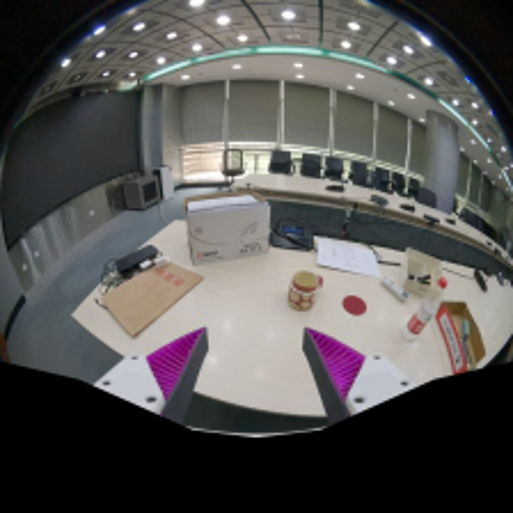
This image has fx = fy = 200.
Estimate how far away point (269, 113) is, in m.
4.115
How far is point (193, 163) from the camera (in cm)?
485.2
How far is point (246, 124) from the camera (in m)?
4.298
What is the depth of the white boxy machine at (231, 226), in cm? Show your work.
Physical size ≈ 30.5 cm
Edges: (189, 230), (269, 224)
Apparent size = √((269 − 189)² + (230 − 224)²) = 80 px
Distance = focal length × physical size ÷ apparent size = 200 × 30.5 ÷ 80 = 76.2 cm
